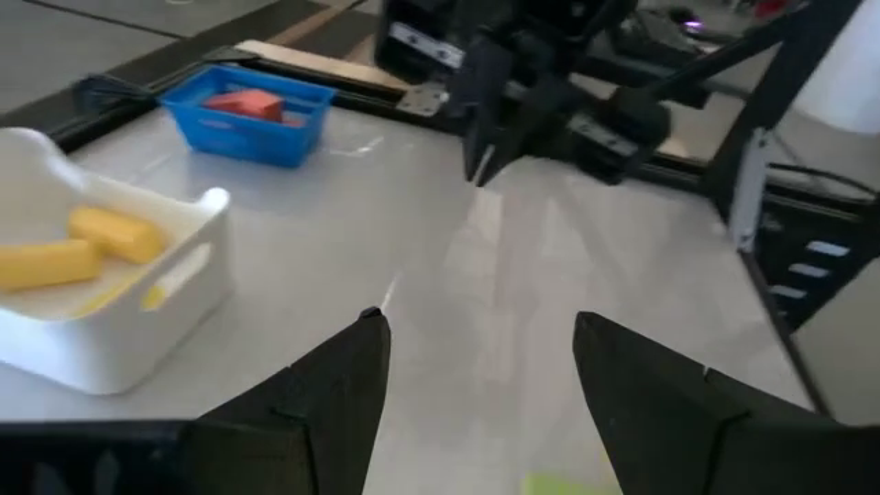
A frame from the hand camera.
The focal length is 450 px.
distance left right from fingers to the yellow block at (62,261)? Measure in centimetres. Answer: Left: 28.9 centimetres.
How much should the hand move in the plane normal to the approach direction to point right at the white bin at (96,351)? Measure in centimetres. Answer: Left: 20.8 centimetres / down: 8.3 centimetres.
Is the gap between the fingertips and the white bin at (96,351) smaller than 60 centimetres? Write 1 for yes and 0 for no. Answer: 1
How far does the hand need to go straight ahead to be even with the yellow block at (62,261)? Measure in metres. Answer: Roughly 0.201 metres.
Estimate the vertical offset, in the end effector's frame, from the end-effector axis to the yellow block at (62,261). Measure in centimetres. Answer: Down: 6.1 centimetres.
